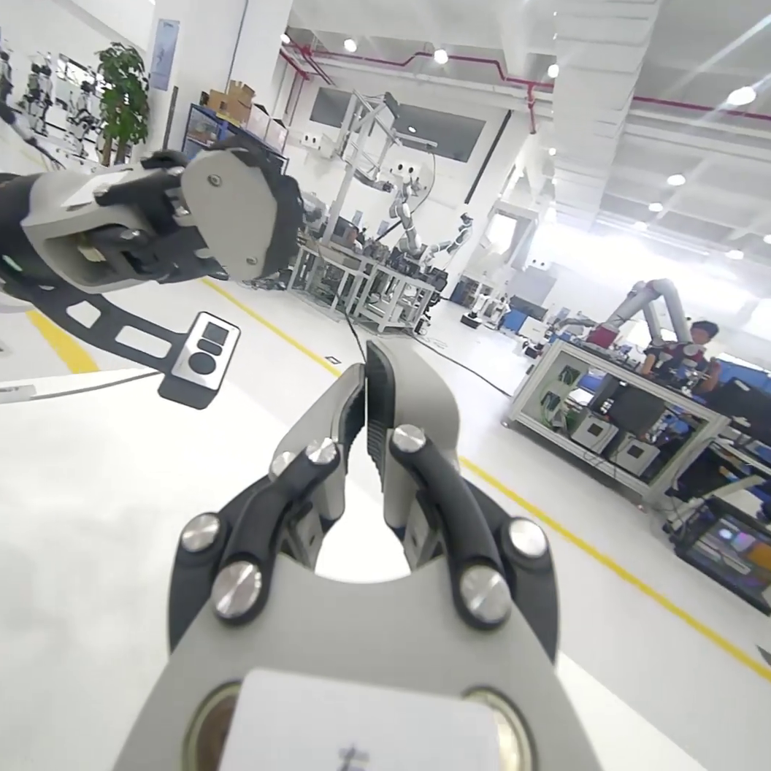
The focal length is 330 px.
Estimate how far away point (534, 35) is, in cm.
373.9
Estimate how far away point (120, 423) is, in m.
0.43
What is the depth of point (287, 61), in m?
5.99
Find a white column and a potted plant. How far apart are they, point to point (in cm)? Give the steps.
White column: at (227, 41), depth ≈ 359.9 cm
Potted plant: at (126, 111), depth ≈ 371.8 cm
Difference in the image plane ≈ 138.1 cm
Depth difference = 371.8 − 359.9 = 11.9 cm
Distance = √(difference in the image plane² + depth difference²) = √(138.1² + 11.9²) = 138.6 cm
